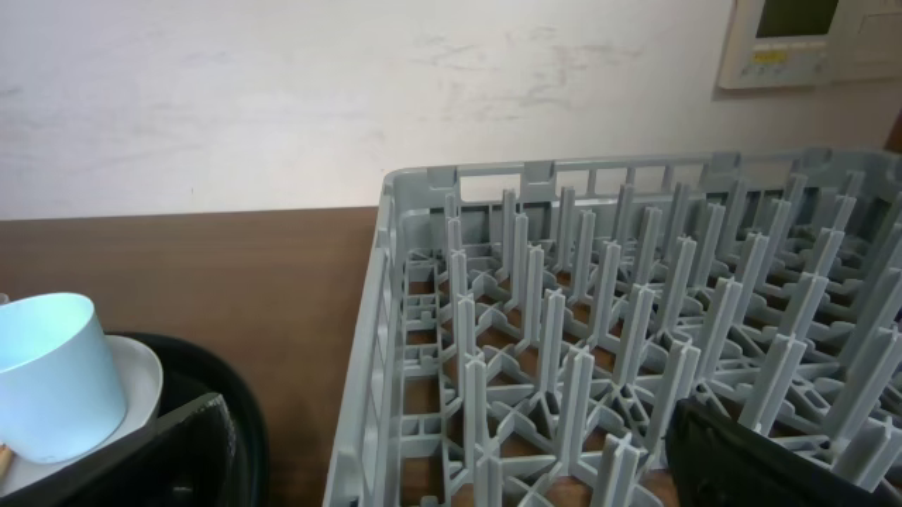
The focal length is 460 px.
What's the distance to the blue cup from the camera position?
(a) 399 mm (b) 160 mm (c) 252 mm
c
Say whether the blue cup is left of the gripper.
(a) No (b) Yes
b
